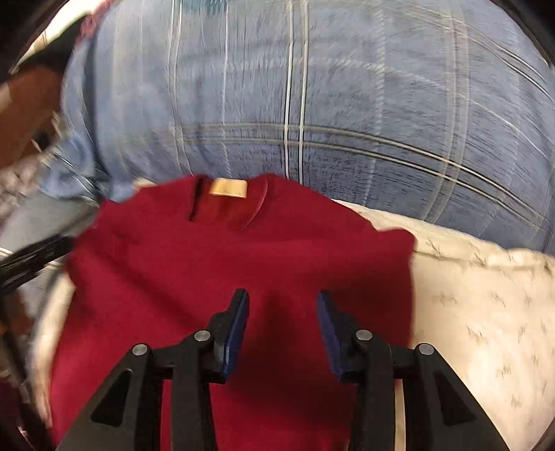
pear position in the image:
pear not visible
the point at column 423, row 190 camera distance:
167 millimeters
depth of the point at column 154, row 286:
176 millimeters
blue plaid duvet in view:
yes
